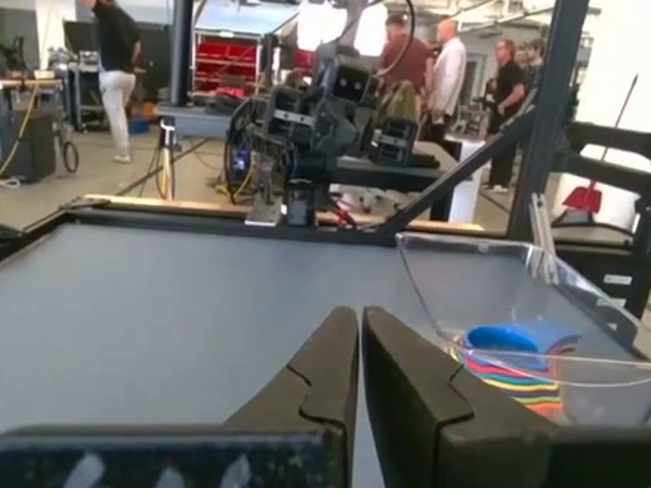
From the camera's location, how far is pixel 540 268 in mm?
706

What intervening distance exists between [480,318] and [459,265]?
0.551ft

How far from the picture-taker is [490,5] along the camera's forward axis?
4.12 meters

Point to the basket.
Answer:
[534, 305]

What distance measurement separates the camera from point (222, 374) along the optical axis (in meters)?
0.40

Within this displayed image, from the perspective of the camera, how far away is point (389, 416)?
8.0 centimetres

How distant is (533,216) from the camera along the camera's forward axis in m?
0.74

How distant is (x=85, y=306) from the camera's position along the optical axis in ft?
1.60

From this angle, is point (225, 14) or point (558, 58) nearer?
point (558, 58)

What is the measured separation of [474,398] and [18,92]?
15.718 ft

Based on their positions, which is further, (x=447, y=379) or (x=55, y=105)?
(x=55, y=105)

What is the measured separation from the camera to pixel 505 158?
762mm

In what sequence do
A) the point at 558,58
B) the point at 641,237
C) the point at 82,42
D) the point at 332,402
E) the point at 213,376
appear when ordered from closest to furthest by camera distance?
the point at 332,402 < the point at 213,376 < the point at 558,58 < the point at 641,237 < the point at 82,42

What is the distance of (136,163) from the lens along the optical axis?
486.7 centimetres

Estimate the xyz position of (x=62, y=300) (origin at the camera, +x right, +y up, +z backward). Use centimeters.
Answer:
(-27.6, -6.0, -49.6)

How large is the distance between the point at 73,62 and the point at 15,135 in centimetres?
124.4

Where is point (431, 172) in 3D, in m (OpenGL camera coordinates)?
(0.248, 0.168, -1.130)

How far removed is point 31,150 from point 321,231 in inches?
163.97
